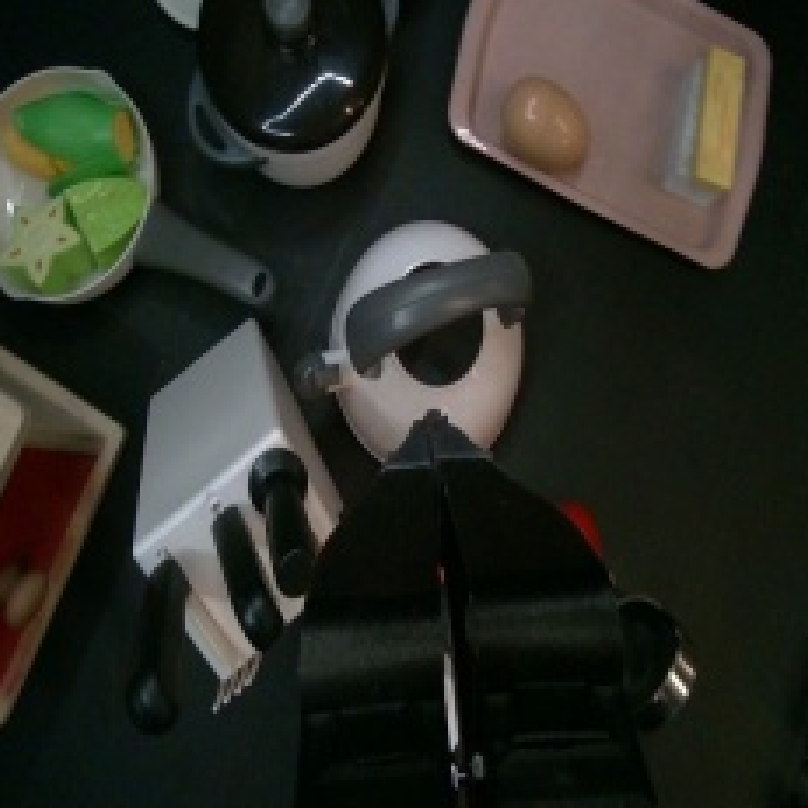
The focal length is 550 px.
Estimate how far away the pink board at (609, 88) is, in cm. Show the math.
Actual span: about 23.3 cm
Edges: (465, 16), (759, 163)
Span in the image = sqrt((759 - 465)^2 + (163 - 16)^2) = 329 px
Distance = focal length * actual span / span in the image = 550 * 23.3 / 329 = 39.0 cm
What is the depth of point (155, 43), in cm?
39.1
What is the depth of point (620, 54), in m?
0.411
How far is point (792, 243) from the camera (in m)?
0.402
